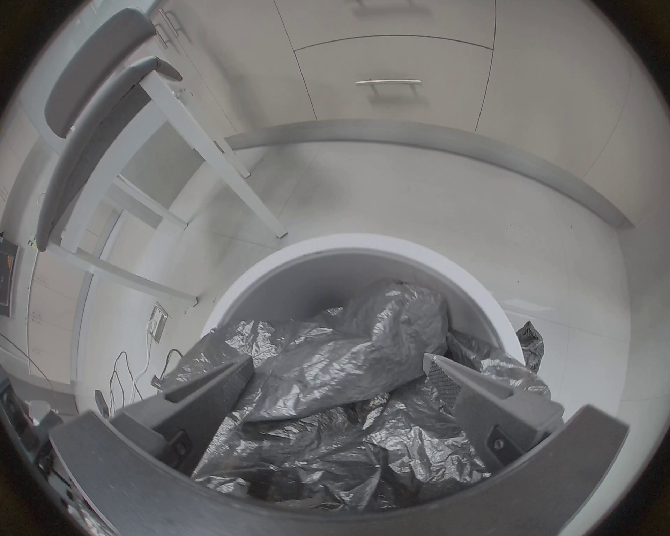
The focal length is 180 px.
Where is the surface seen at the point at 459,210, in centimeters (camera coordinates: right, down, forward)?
(30.0, -13.8, 37.0)

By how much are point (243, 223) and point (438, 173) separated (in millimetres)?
590

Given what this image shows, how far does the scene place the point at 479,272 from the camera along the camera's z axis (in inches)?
12.23

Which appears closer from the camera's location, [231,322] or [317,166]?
[231,322]

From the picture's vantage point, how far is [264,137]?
640 millimetres

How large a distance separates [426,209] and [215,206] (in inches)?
28.07

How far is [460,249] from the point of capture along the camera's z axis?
0.338 meters

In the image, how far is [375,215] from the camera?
415 millimetres

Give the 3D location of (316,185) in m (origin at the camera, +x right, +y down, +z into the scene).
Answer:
(-0.054, -0.241, 0.500)

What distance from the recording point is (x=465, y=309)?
0.099 metres

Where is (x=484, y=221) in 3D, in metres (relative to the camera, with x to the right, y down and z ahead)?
(0.356, -0.110, 0.346)

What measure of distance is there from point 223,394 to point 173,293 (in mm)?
484

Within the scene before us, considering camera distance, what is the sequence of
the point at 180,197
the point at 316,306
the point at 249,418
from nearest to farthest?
the point at 249,418, the point at 316,306, the point at 180,197

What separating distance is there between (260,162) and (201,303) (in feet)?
1.851

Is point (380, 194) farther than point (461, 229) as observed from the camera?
Yes

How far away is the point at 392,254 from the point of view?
0.113 m

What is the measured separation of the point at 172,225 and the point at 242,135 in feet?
1.685

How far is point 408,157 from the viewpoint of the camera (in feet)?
1.544

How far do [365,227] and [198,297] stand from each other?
0.508m

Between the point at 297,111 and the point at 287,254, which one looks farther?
the point at 297,111

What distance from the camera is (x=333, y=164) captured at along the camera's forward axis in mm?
522

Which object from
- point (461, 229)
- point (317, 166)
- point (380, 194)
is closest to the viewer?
point (461, 229)

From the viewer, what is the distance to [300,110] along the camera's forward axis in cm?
44.2
